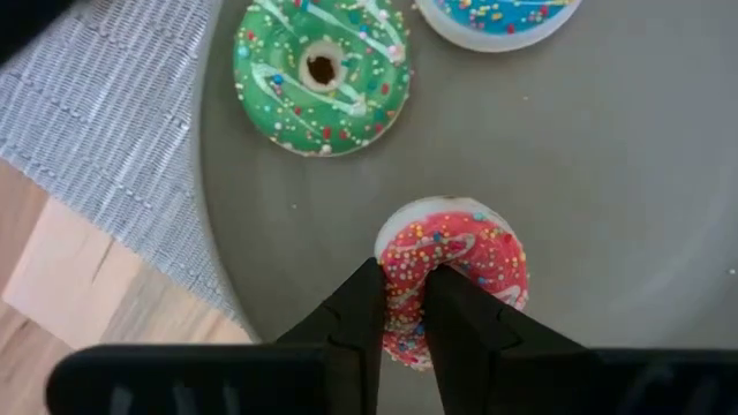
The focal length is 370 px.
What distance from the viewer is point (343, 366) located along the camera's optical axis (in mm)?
45

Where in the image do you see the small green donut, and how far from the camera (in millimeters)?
[322,73], 102 millimeters

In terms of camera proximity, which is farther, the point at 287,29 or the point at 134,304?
the point at 134,304

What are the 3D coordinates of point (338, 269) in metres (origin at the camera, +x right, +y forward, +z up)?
(-0.011, 0.121, -0.019)

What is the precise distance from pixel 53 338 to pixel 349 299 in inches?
5.72

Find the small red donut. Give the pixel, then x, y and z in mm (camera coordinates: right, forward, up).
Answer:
[491, 256], at (30, 94, -11)

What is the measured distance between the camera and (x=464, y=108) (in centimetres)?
11.4

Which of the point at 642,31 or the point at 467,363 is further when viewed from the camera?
the point at 642,31

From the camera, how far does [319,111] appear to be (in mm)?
100

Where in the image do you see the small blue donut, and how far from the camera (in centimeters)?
(498, 17), 9.5 centimeters

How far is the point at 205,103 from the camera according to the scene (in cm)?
10.0

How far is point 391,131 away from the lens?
0.12 m

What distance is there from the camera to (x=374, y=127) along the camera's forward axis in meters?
0.10

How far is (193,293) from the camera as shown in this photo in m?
0.14

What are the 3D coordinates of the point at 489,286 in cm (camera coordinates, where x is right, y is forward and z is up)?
(3.0, 9.6, -1.9)

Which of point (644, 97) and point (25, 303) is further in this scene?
point (25, 303)

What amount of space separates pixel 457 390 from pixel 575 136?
0.08 meters

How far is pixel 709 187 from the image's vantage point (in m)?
0.11

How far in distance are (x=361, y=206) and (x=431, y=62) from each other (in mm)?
49

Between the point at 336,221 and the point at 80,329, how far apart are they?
0.12m
